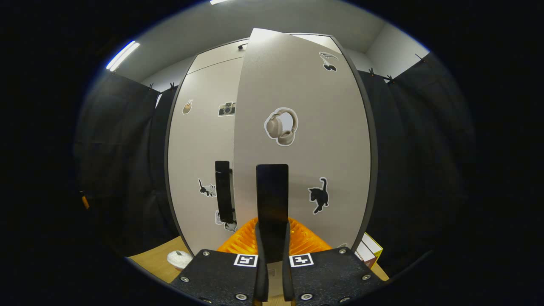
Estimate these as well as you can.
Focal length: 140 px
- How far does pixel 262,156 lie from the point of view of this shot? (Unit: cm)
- Depth: 16.1 cm.
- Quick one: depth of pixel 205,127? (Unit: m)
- It's 0.205 m away.
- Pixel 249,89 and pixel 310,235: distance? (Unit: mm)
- I'd say 208 mm.
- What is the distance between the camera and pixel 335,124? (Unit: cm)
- Its depth is about 16.1 cm.
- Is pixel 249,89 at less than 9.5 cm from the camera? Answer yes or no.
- No
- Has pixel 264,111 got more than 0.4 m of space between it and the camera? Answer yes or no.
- No
